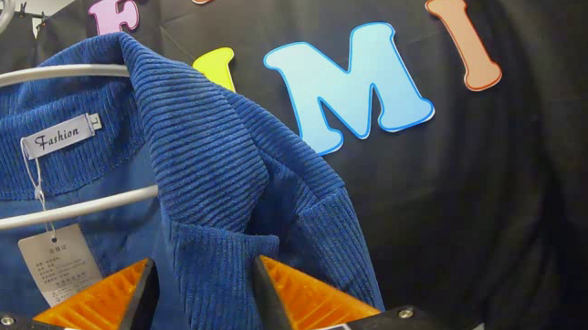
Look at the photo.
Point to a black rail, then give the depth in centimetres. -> I can't see the black rail here.
I'd like to know which is nearer the camera: the point at <193, 260> or the point at <85, 27>. -> The point at <193, 260> is in front.
What depth does the camera see the point at <109, 98> at? -> About 13.6 centimetres from the camera.
Locate the blue jacket and estimate the distance from the camera (centimetres). -> <220, 176>, 13.7 centimetres
